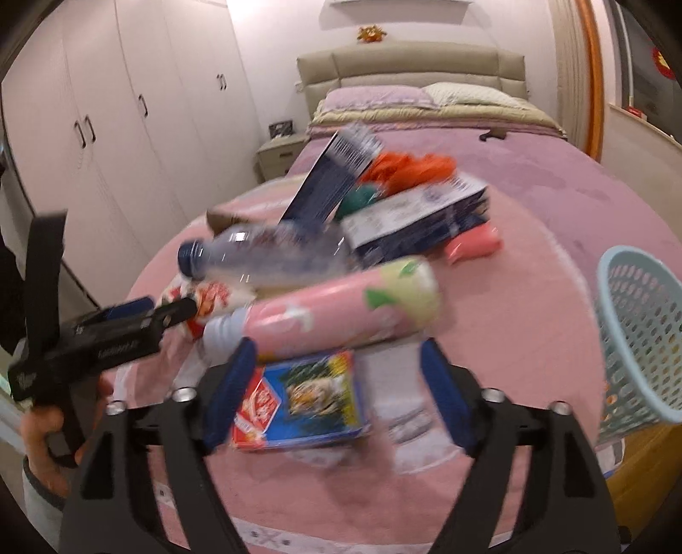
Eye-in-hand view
- between point x=427, y=427 and point x=134, y=217 which is further from camera
[A] point x=427, y=427
[B] point x=134, y=217
- B
- what is distance between point x=303, y=167 and point x=134, y=217
[A] 57.3 centimetres
[B] 80.9 centimetres
- B
- Tell me whether point x=433, y=435 is closer to the camera than point x=423, y=77.
[A] No
[B] Yes
- B
- How far is point x=421, y=398 from me, looking through this camera?
[A] 15.4 centimetres
[B] 24.1 centimetres
- A
